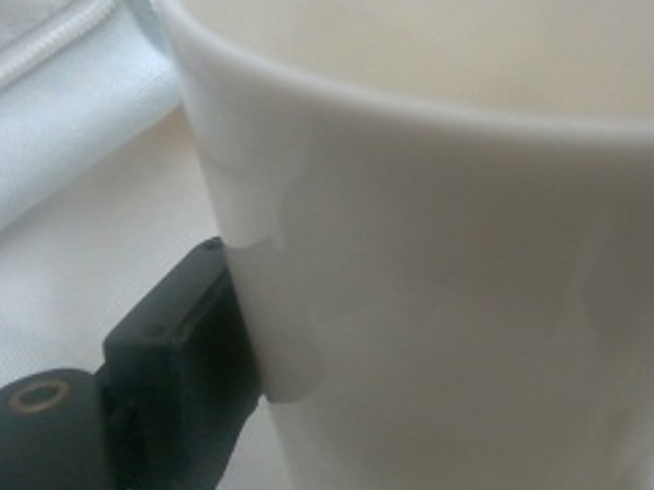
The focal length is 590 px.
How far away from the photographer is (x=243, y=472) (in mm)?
114

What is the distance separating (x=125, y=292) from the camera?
14.3 cm

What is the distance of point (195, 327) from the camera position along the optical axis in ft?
0.24

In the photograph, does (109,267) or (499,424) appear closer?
(499,424)

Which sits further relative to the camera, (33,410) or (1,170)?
(1,170)

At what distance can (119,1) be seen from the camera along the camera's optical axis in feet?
0.44

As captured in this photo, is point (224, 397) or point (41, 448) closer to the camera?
point (41, 448)

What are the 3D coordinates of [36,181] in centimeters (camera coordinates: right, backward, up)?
(-6.0, -13.4, 1.4)

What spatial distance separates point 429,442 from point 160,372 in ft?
0.10

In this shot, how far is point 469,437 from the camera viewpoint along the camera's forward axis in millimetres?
66

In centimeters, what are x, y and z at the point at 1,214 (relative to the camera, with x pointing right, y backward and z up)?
(-6.7, -13.4, 0.7)

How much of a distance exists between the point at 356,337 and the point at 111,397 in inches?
1.18

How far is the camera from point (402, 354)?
62 mm

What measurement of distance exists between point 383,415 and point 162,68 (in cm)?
10.2

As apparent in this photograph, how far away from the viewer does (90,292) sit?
0.14m

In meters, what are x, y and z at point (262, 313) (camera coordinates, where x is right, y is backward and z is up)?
(-0.008, -0.076, -0.009)

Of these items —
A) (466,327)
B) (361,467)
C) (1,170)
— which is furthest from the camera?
(1,170)

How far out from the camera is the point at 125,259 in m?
0.15

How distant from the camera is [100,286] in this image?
0.14m

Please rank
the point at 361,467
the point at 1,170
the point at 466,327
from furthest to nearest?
the point at 1,170 → the point at 361,467 → the point at 466,327

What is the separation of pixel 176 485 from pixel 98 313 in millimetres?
73

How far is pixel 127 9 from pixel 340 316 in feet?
0.34

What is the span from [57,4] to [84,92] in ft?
0.06
